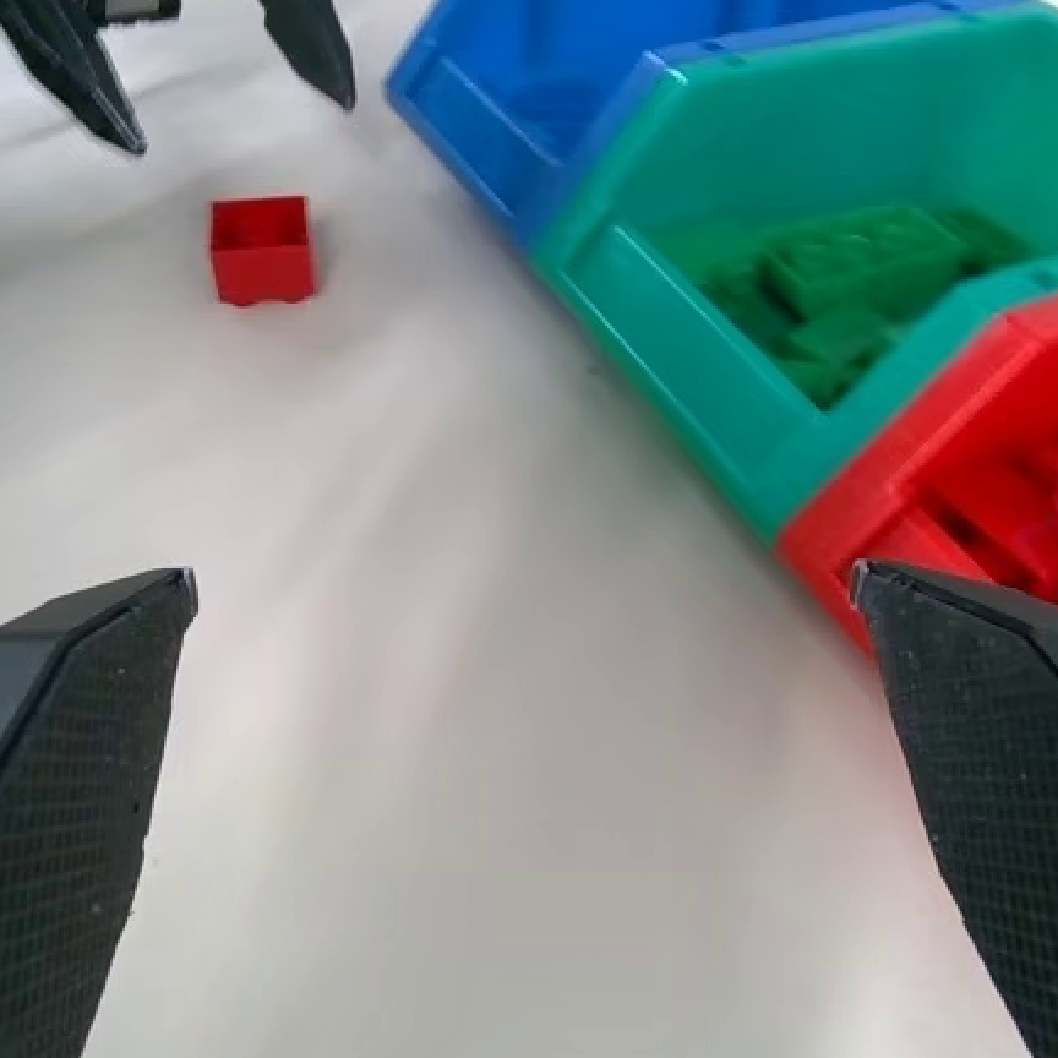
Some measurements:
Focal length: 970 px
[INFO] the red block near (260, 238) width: 3.0 centimeters
